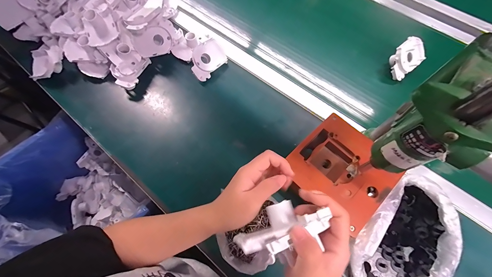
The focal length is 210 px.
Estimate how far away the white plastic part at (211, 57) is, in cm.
50.8
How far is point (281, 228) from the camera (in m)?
0.198
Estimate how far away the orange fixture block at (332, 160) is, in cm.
36.5
